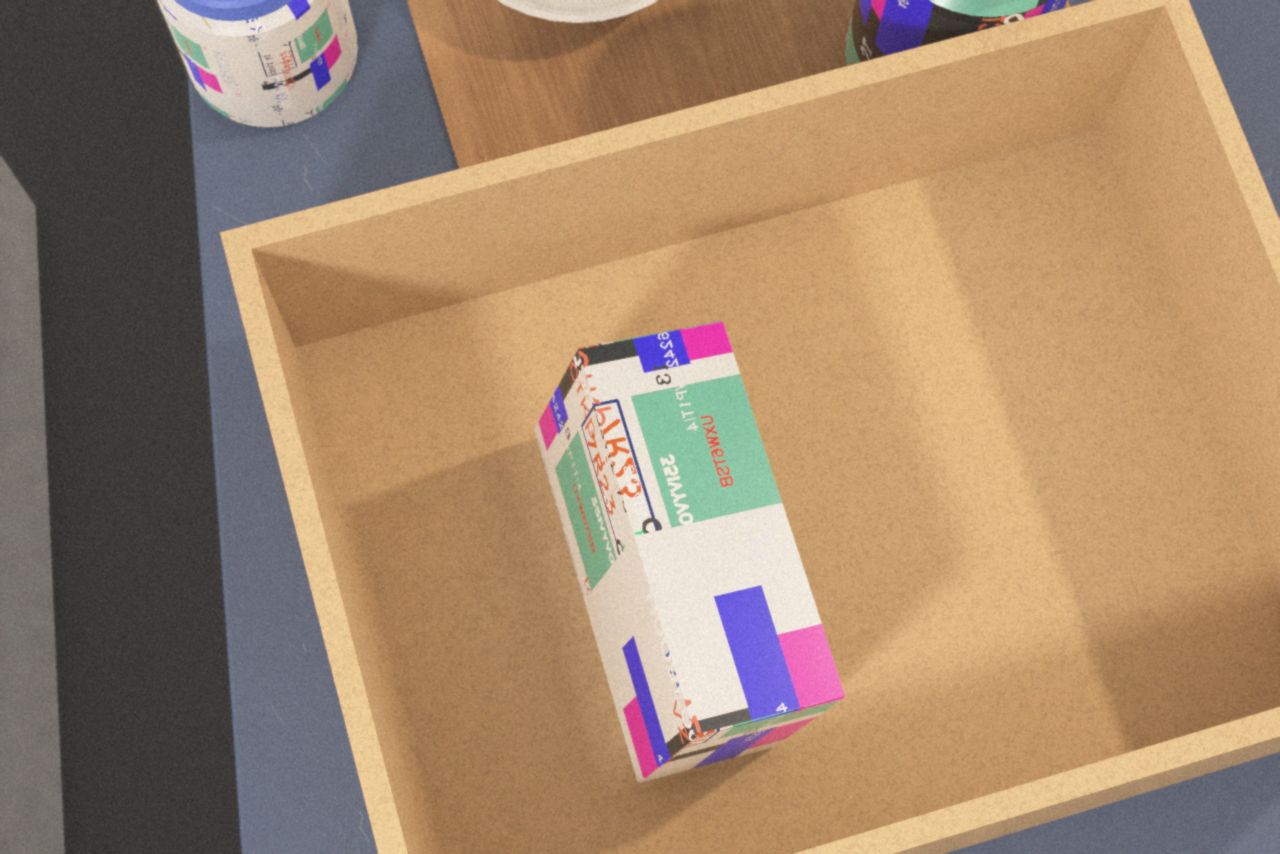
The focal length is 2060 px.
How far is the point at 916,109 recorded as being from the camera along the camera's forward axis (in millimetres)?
865

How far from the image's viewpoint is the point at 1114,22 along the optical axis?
84.0 cm

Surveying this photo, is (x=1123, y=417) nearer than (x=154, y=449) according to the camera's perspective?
Yes

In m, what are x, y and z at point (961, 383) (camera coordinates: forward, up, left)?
(0.913, 0.019, -0.142)

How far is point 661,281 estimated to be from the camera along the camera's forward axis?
926 millimetres

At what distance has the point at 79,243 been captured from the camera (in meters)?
1.660

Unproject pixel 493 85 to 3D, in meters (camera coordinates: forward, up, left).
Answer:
(0.954, 0.158, 0.068)

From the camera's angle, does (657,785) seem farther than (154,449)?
No

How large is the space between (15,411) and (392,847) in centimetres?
89.0

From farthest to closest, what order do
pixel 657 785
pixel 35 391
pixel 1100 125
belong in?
pixel 35 391, pixel 1100 125, pixel 657 785

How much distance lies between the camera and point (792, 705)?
2.549 feet

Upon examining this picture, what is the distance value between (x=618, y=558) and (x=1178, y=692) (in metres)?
0.252

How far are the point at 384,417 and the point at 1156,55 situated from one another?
363mm

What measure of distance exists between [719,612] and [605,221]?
7.55 inches

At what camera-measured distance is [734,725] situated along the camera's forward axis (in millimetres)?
769

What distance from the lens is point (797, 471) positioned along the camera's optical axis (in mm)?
901

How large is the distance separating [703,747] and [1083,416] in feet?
0.790

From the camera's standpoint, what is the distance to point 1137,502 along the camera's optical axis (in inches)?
35.37

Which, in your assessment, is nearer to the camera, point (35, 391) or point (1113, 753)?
point (1113, 753)

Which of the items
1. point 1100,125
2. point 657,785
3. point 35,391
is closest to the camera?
point 657,785

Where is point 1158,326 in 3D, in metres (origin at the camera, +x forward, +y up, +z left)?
(0.922, 0.045, -0.232)

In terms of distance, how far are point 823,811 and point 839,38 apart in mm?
357

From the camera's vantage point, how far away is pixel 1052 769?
2.835 ft
